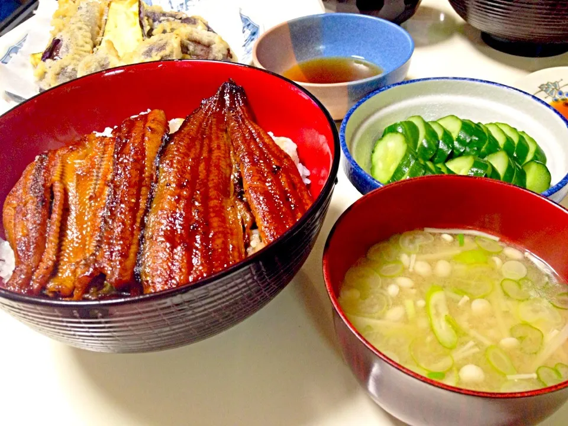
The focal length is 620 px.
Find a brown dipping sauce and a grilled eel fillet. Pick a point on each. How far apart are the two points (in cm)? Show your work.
Brown dipping sauce: at (332, 70), depth ≈ 45.8 cm
Grilled eel fillet: at (193, 205), depth ≈ 28.7 cm
Difference across the image ≈ 12.8 cm
Depth difference = 45.8 - 28.7 = 17.1 cm
Straight-line distance = sqrt(difference across the image^2 + depth difference^2) = sqrt(12.8^2 + 17.1^2) = 21.4 cm
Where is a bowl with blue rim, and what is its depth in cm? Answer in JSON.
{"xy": [336, 44], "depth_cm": 47.7}
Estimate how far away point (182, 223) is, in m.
0.278
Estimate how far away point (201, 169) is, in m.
0.305
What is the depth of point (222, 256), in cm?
27.0
